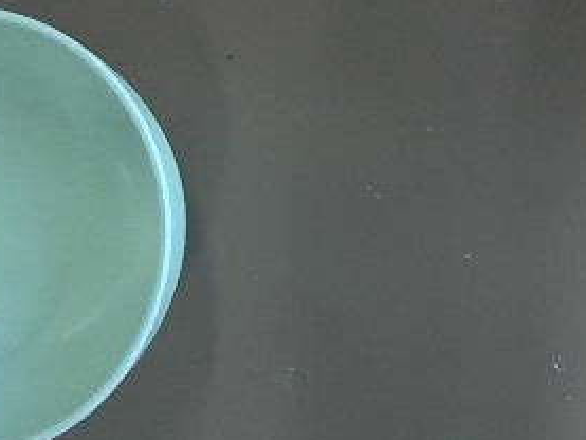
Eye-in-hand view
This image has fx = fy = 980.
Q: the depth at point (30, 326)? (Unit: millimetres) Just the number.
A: 371
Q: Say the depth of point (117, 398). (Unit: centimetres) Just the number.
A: 37.0
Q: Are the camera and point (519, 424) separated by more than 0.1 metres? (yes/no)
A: Yes.
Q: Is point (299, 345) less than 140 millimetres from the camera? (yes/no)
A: No.
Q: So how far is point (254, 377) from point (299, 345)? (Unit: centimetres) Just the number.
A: 2.0
